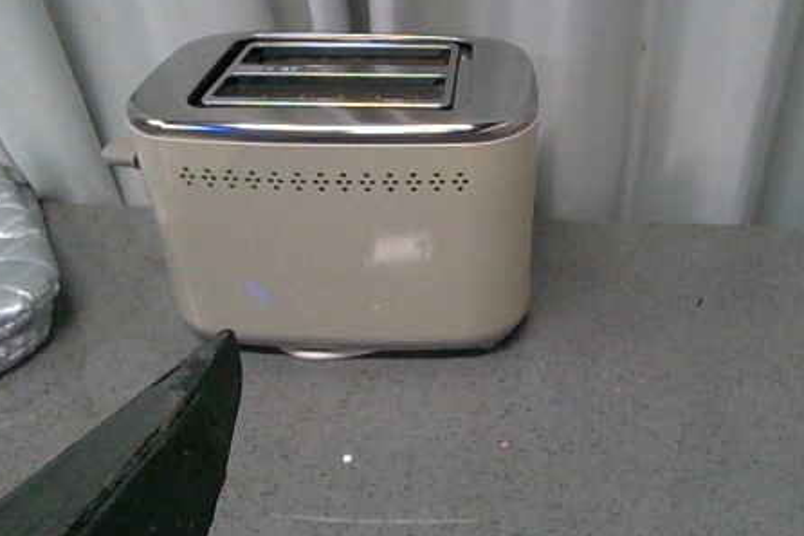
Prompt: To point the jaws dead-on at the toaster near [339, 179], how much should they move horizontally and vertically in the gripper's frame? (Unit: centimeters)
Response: Left 7.9cm, down 13.2cm

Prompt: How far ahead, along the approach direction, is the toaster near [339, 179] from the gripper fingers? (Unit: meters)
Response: 0.285m

